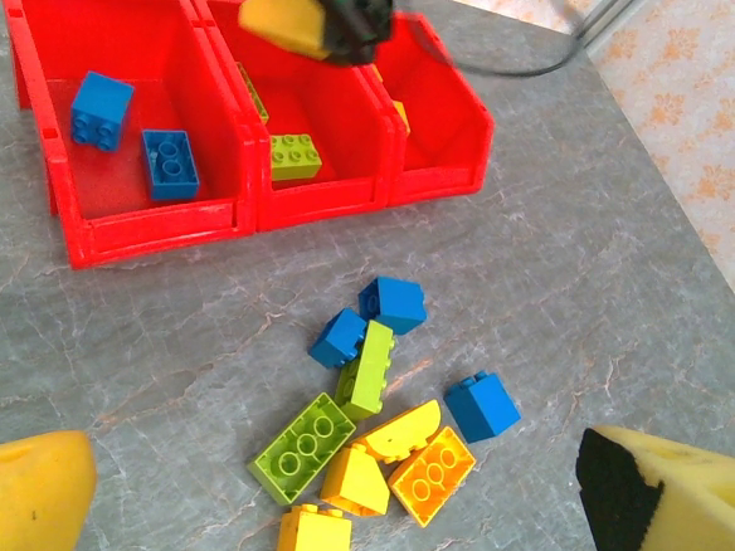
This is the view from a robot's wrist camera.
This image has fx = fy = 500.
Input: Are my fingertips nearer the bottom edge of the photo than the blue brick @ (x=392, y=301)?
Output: Yes.
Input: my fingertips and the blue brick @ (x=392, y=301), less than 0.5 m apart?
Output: yes
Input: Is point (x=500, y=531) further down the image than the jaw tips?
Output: Yes.
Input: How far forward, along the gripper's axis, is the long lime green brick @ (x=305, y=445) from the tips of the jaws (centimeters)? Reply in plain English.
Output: In the pointing direction, the distance still to close between the jaws and the long lime green brick @ (x=305, y=445) is 16 cm.
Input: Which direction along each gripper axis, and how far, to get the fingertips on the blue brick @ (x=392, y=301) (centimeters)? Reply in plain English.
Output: The fingertips will meet the blue brick @ (x=392, y=301) after a gripper-frame move of 4 cm right, 11 cm down and 25 cm forward.
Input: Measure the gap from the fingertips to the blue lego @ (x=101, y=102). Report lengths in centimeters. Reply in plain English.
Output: The blue lego @ (x=101, y=102) lies roughly 32 cm from the fingertips.
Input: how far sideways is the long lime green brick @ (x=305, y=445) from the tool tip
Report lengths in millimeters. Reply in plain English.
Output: The arm's lateral step to align the jaws with the long lime green brick @ (x=305, y=445) is 17 mm left.
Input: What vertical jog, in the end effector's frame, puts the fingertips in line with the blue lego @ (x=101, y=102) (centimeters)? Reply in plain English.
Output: For the arm to point straight at the blue lego @ (x=101, y=102), its up/down shift in the gripper's own frame is 3 cm up.
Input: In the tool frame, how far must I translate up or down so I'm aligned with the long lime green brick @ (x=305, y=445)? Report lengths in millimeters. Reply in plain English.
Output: The up/down offset of the long lime green brick @ (x=305, y=445) from the tool axis, in the end effector's frame, is 160 mm down.
